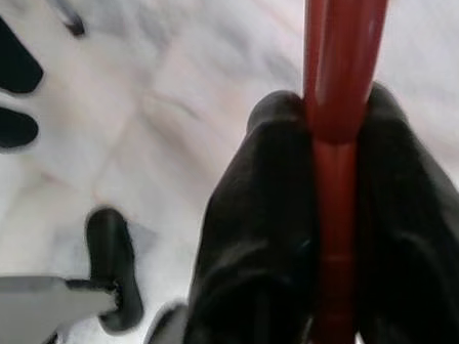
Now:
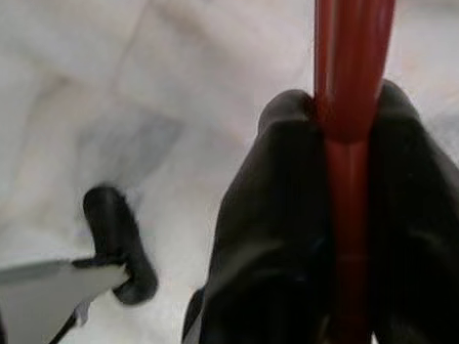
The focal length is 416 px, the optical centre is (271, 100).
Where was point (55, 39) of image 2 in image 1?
[44, 136]
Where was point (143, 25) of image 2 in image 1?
[130, 133]
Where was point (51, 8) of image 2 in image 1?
[45, 106]
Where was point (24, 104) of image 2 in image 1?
[5, 197]
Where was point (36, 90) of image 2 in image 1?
[19, 184]
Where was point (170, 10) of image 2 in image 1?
[157, 122]
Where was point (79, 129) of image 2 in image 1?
[56, 228]
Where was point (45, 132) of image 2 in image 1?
[22, 227]
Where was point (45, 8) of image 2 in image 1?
[39, 105]
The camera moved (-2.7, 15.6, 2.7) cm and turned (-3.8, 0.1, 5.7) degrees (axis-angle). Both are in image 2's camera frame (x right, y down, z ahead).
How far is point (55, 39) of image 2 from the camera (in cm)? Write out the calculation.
In image 1: (44, 136)
Lens distortion: small
With the camera's turn undone = (44, 136) rotated by (3.8, -0.1, -5.7) degrees = (48, 131)
Parallax in y = 131 - 39 = 92 px
Pixels from centre = 131 - 100 = 31 px
Depth = (focal length × move down - pixels from centre × move ahead) / parallax = (416 × 15.6 - 31 × 2.7) / 92 = (6489.6 - 83.7) / 92 = 6405.9 / 92 = 69.6 cm
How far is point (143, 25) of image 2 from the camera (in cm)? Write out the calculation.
In image 1: (130, 133)
Lens distortion: small
With the camera's turn undone = (130, 133) rotated by (3.8, -0.1, -5.7) degrees = (132, 119)
Parallax in y = 119 - 25 = 94 px
Pixels from centre = 119 - 100 = 19 px
Depth = (focal length × move down - pixels from centre × move ahead) / parallax = (416 × 15.6 - 19 × 2.7) / 94 = (6489.6 - 51.3) / 94 = 6438.3 / 94 = 68.5 cm
